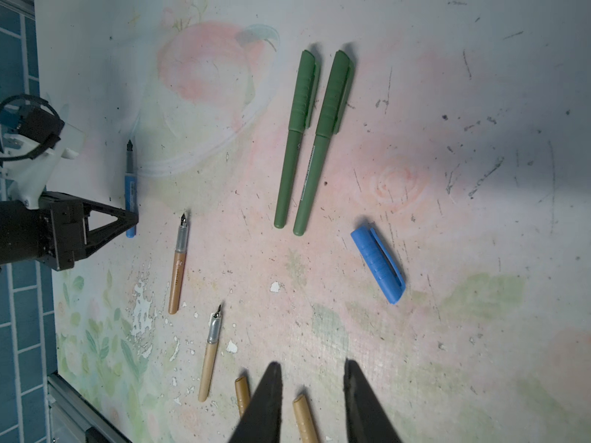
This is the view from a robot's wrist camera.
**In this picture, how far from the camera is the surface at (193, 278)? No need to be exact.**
31 cm

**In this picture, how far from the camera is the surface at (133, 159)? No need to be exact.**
36 cm

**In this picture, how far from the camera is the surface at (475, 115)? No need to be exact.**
16 cm

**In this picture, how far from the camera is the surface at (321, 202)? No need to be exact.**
21 cm

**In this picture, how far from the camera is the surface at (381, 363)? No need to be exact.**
19 cm

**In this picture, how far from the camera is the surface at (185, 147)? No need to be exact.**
30 cm

